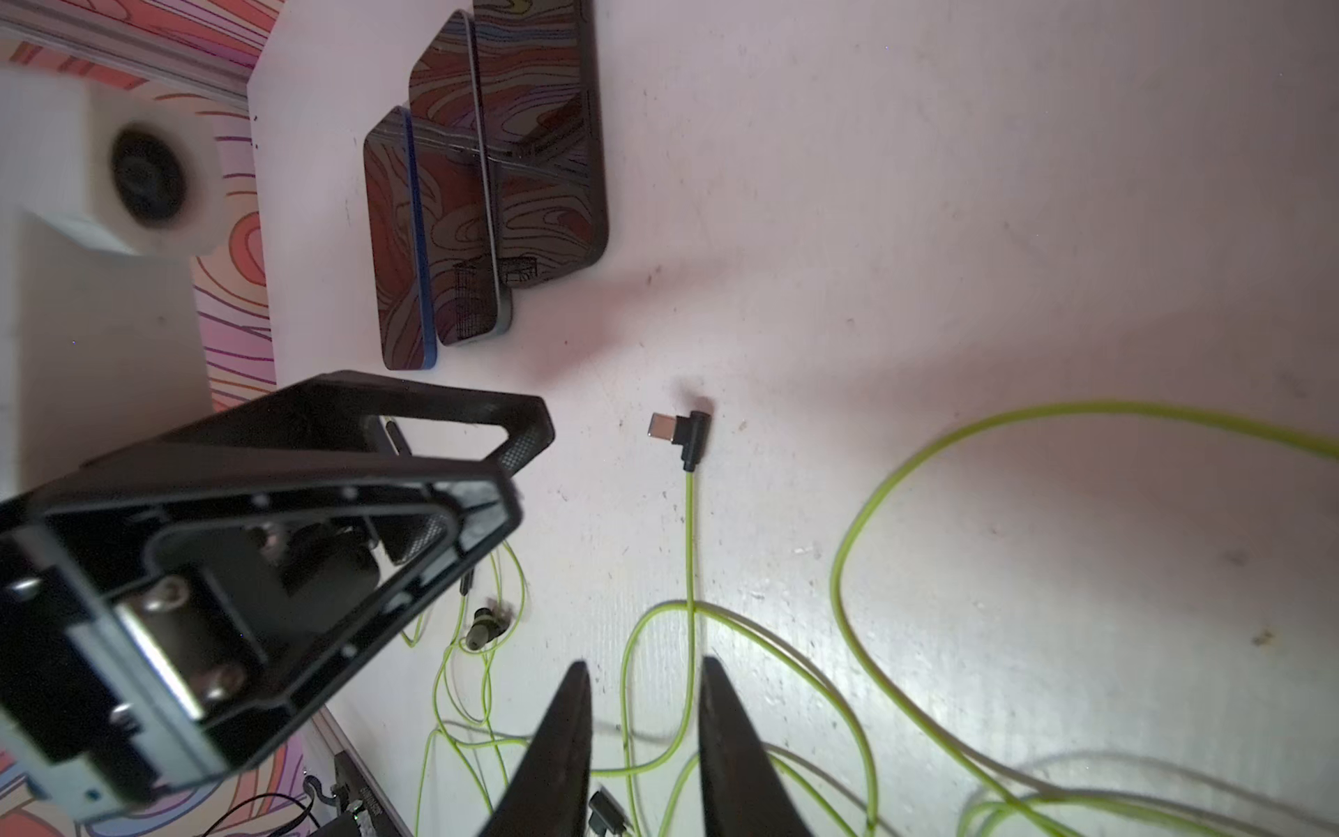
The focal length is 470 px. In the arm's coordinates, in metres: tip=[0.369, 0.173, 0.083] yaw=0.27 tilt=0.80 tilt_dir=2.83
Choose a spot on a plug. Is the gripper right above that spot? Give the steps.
Plug: pixel (681, 431)
Spot straight below the gripper: (798, 577)
Offset right in the image ≈ -0.042 m
Offset up in the image ≈ 0.042 m
Image right, in the arm's axes = (cos(yaw), sin(yaw)) = (cos(0.27), sin(0.27)) = (0.964, 0.267)
Image up, in the arm's axes = (-sin(yaw), cos(yaw)) = (-0.267, 0.964)
Move = offset right · image right + offset up · image up = -0.042 · (0.964, 0.267) + 0.042 · (-0.267, 0.964) = (-0.052, 0.029) m
New position = tip + move = (0.369, 0.173) + (-0.052, 0.029) = (0.317, 0.202) m
Length of the move = √((-0.052)² + 0.029²) = 0.060 m
Lined up (within 0.02 m)? 0.060 ≥ 0.02, so no
